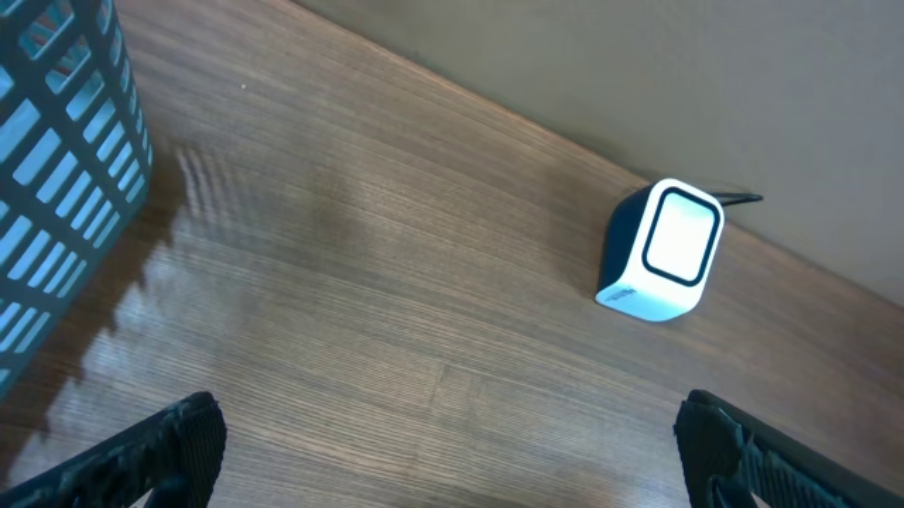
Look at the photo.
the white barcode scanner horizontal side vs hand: Right
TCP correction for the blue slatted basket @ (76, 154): Left: 7 in / up: 1 in
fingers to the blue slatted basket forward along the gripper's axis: 6 in
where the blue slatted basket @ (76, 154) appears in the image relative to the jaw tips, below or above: Above
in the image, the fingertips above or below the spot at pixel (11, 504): Above
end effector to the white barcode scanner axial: 13 in
